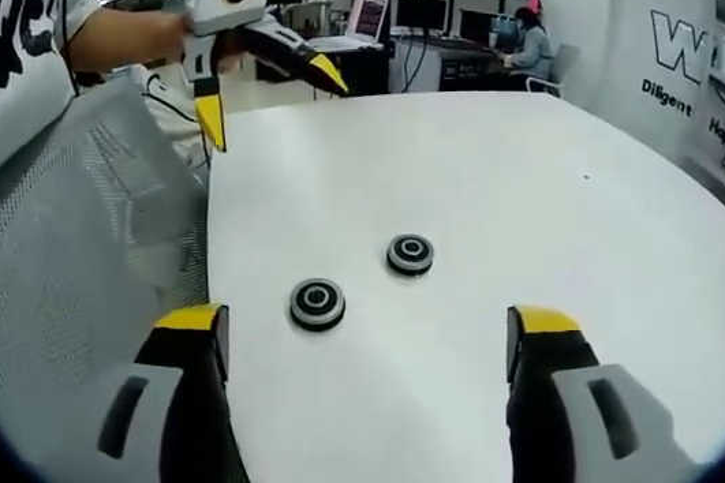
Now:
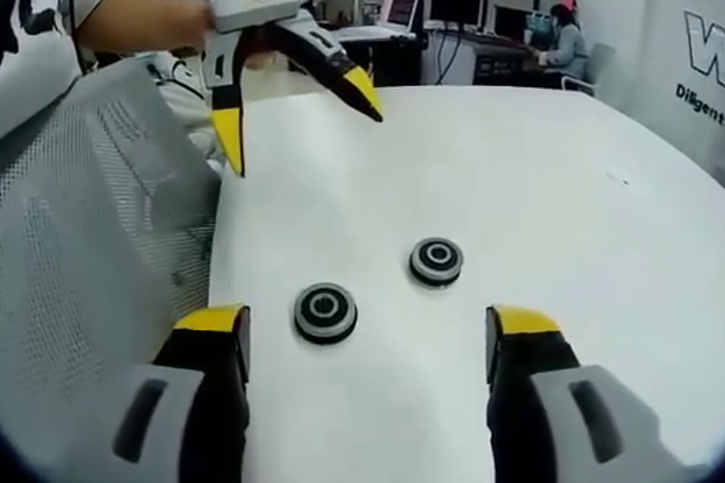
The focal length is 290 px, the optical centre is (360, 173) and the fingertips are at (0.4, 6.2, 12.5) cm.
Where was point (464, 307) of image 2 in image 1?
[439, 296]
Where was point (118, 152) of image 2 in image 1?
[110, 168]
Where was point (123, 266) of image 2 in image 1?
[121, 276]
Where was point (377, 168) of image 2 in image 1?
[351, 171]
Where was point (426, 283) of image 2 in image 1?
[402, 273]
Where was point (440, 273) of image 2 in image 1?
[414, 264]
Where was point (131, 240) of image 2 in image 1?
[125, 252]
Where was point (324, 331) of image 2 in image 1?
[317, 319]
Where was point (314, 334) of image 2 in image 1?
[309, 322]
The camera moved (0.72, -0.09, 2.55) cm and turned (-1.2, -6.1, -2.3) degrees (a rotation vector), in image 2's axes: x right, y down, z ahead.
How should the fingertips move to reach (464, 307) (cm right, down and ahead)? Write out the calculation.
In image 1: (439, 296)
Lens distortion: too large to triangulate
Depth by eye ~ 19.1 cm
Right of the camera ~ 7.9 cm
Down from the camera ~ 10.1 cm
Offset = (right, down, depth) - fingertips = (7.9, 10.1, 19.1) - (0.4, 6.2, 12.5) = (7.5, 3.9, 6.6) cm
Is that point where the fingertips would close? no
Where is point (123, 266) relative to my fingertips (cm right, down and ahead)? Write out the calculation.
In image 1: (121, 276)
Lens distortion: large, but it mostly cancels out here
Corrected for the turn = (121, 276) rotated by (1.2, 6.1, 2.3) degrees = (167, 253)
Disparity in x = 167 - 123 = 44 px
Pixels from centre = 167 - 360 = -193 px
Depth = (focal length * move right - pixels from centre * move ahead) / disparity = (290 * 0.72 - (-193) * 2.55) / 44 = (208.8 - (-492.15)) / 44 = 700.95 / 44 = 15.9 cm
Right of the camera ~ -18.3 cm
Down from the camera ~ 7.2 cm
Offset = (right, down, depth) - fingertips = (-18.3, 7.2, 15.9) - (0.4, 6.2, 12.5) = (-18.7, 1.0, 3.4) cm
Is that point where the fingertips would close? no
